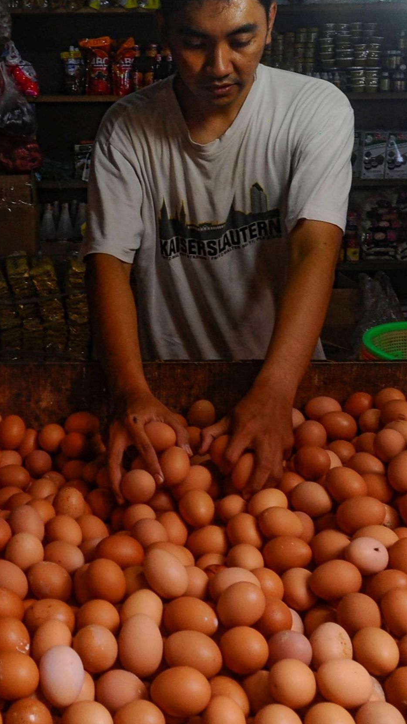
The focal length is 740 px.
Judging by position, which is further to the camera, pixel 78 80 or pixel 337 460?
pixel 78 80

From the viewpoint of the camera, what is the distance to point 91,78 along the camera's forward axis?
3.94m

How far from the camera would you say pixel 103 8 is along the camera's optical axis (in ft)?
12.4

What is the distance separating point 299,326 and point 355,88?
290 cm

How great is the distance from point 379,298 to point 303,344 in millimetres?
2549

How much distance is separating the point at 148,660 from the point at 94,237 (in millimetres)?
1013

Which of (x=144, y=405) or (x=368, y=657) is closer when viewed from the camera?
(x=368, y=657)

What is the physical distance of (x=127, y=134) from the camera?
177 centimetres

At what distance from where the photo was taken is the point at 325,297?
5.24ft

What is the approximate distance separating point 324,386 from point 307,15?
3.17 metres

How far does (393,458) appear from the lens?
1427mm

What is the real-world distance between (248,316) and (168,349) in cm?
26

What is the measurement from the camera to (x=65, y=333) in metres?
3.76

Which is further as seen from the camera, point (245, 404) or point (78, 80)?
point (78, 80)

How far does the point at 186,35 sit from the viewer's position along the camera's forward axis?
4.75ft

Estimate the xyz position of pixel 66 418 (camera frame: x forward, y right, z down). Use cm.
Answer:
(164, -30, 12)

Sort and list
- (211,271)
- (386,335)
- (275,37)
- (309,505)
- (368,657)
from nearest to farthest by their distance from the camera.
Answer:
(368,657)
(309,505)
(211,271)
(386,335)
(275,37)

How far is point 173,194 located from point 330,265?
44cm

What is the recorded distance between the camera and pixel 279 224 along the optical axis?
1.80m

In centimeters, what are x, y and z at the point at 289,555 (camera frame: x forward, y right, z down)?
(123, 14, 32)

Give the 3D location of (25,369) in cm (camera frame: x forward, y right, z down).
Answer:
(162, -39, 2)

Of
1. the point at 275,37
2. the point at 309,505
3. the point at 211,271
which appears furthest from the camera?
the point at 275,37

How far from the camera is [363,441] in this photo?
153cm
